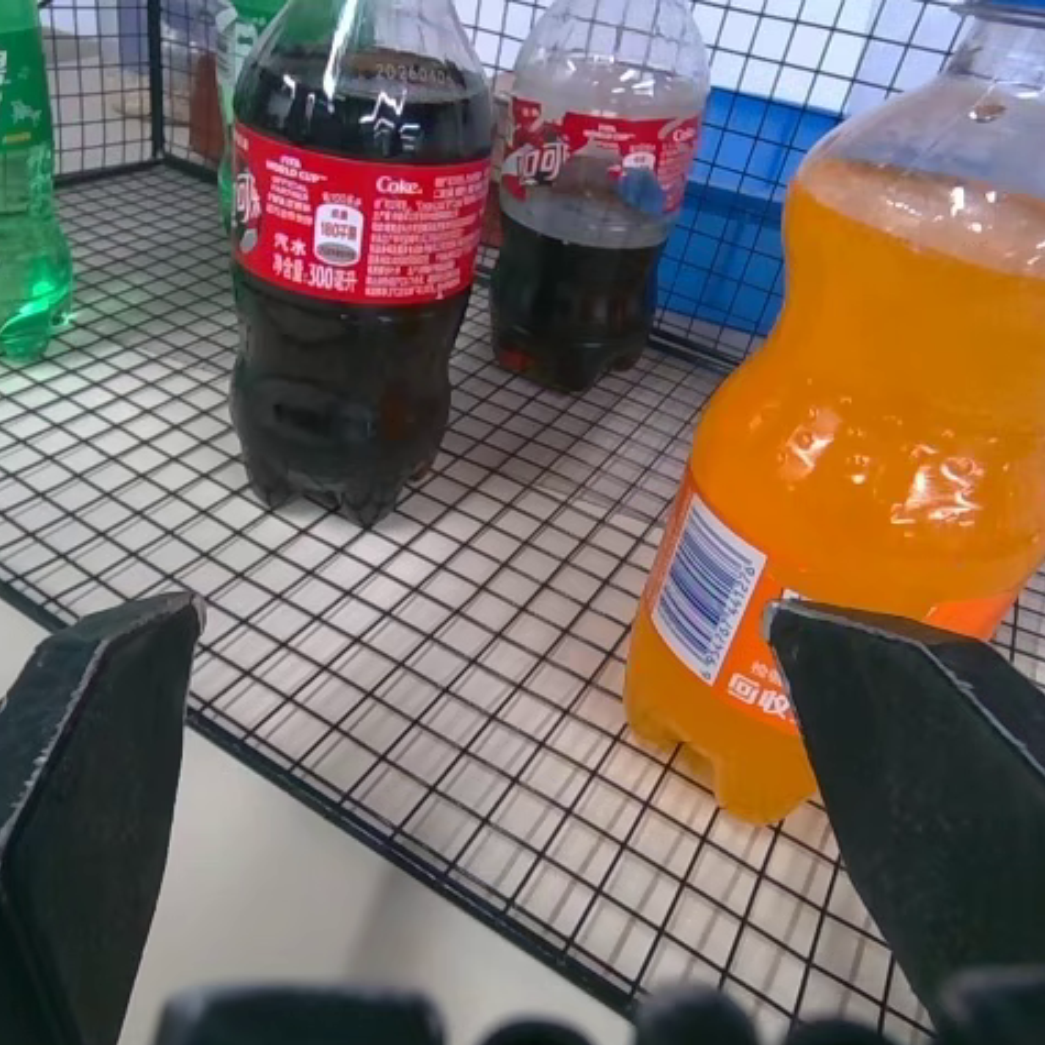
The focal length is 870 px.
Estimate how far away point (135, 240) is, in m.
0.396
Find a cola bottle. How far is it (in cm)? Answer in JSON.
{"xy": [364, 108], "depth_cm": 19.0}
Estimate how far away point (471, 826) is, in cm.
18.0
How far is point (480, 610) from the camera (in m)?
0.235
